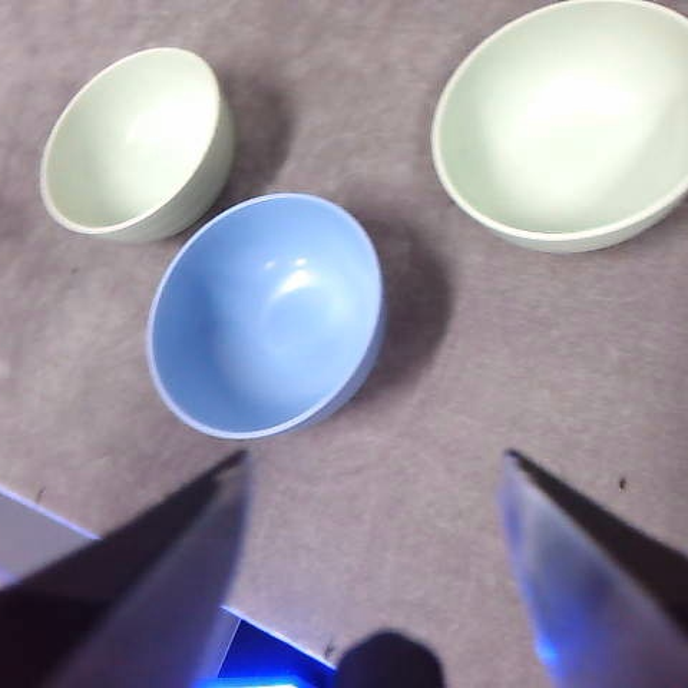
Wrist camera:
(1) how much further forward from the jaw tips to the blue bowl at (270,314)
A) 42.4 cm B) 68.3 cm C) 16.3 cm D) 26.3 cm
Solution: D
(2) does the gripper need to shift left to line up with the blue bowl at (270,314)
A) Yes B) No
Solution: A
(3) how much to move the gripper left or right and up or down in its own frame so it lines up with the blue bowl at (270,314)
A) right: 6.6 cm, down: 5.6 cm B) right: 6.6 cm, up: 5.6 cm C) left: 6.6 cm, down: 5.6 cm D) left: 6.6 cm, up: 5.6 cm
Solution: C
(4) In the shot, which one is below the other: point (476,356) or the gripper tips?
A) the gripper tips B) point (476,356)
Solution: A
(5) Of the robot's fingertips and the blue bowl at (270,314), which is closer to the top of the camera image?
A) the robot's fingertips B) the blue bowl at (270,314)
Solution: B
